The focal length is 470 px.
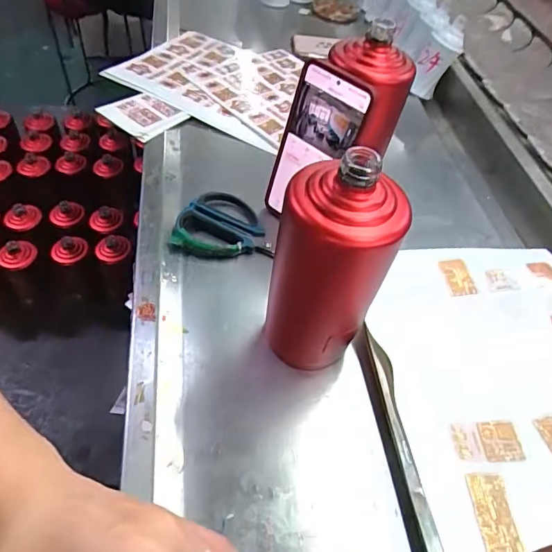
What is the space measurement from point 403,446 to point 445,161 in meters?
0.471

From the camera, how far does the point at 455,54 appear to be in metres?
0.753

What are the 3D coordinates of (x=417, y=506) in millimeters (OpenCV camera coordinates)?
(101, 165, 341)

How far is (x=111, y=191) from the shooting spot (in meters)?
1.251

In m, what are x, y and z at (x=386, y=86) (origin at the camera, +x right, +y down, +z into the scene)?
(0.101, -0.173, 0.432)

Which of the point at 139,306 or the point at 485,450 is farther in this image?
the point at 139,306

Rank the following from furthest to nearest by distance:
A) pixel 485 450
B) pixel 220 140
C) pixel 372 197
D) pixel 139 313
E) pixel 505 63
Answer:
pixel 505 63 > pixel 220 140 > pixel 139 313 > pixel 485 450 > pixel 372 197

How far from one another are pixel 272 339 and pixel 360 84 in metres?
0.240

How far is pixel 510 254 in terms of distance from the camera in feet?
1.645

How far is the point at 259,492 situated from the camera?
350 mm

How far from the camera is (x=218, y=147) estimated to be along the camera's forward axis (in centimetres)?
63.5

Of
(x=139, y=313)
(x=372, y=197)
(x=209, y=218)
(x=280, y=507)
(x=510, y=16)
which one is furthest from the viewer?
(x=510, y=16)

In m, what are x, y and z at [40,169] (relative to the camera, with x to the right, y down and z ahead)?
(-0.594, -0.269, 1.198)

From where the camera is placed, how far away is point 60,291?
1100mm

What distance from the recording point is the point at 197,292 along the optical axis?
468mm

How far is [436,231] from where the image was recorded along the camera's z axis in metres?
0.590

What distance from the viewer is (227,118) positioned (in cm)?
64.3

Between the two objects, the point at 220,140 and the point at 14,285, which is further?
the point at 14,285

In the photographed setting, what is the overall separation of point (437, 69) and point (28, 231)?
907 mm

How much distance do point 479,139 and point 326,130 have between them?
343 millimetres

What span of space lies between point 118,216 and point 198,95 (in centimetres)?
49.1

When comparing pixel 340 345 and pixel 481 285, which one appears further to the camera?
pixel 481 285

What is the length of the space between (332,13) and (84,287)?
31.34 inches
